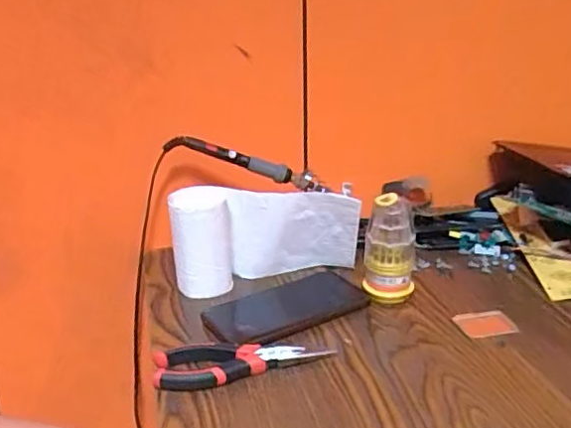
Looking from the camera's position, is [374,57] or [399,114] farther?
[399,114]

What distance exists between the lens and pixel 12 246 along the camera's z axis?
760 mm

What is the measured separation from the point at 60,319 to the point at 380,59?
52.8 centimetres

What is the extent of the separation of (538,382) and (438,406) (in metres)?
0.089

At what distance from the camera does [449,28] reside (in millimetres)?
559

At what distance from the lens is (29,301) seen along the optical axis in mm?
788

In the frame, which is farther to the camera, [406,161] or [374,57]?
[406,161]

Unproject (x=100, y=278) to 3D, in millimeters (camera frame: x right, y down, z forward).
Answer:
(-243, 85, 781)

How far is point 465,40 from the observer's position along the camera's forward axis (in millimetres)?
583

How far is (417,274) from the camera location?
2.217 feet

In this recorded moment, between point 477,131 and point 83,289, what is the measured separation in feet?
1.762

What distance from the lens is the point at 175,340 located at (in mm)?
589

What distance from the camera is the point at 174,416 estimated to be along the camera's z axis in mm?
479

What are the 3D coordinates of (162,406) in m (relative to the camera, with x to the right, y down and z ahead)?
(-0.103, 0.160, 0.494)

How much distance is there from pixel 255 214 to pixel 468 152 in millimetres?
302

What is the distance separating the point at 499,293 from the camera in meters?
0.630

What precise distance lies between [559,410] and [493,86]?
14.03 inches

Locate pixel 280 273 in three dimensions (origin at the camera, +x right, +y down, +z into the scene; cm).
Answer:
(-0.6, 6.8, 68.9)

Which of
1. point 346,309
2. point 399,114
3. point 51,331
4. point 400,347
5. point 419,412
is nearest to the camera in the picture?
point 419,412

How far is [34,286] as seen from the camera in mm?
782

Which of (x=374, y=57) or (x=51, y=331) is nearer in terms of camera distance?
(x=374, y=57)

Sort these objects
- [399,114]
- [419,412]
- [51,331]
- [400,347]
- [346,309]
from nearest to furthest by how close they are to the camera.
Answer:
[419,412]
[400,347]
[346,309]
[399,114]
[51,331]

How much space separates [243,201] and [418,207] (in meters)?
0.224
